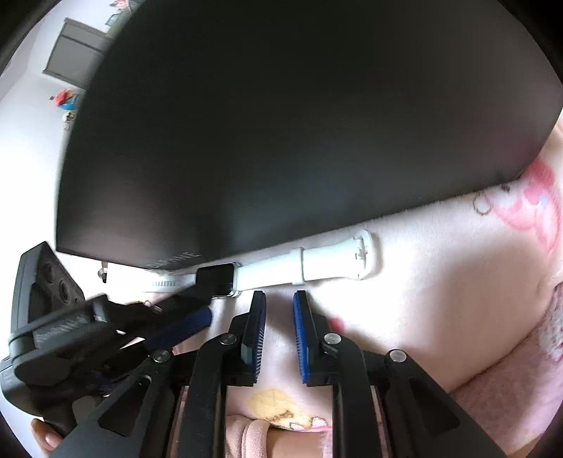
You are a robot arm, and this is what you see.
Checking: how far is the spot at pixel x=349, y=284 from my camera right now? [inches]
Roughly 4.2 inches.
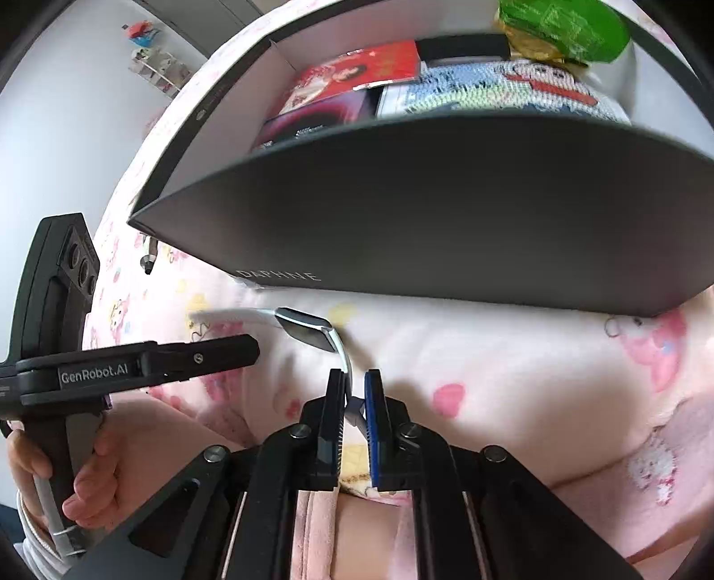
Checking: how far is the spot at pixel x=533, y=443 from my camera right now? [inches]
Roughly 4.5 inches.
